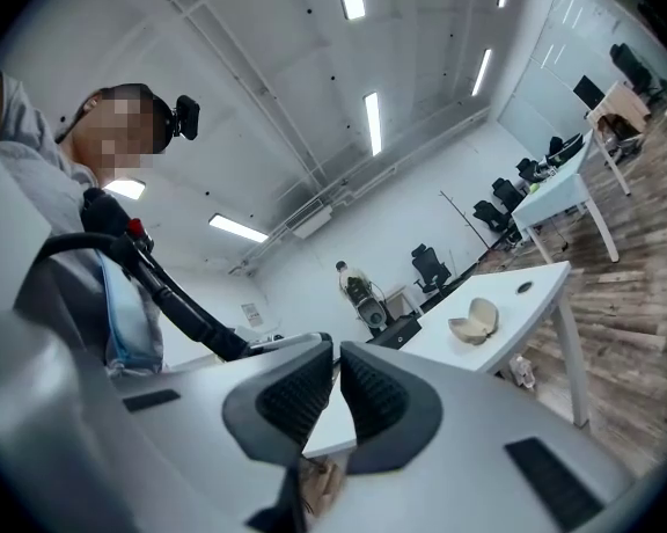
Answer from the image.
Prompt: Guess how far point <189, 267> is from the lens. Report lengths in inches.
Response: Approximately 106 inches.

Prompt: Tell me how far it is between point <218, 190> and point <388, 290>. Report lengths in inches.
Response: Approximately 140 inches.

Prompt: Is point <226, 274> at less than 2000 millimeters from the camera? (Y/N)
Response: N.

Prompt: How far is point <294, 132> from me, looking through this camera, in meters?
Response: Approximately 2.20 meters.

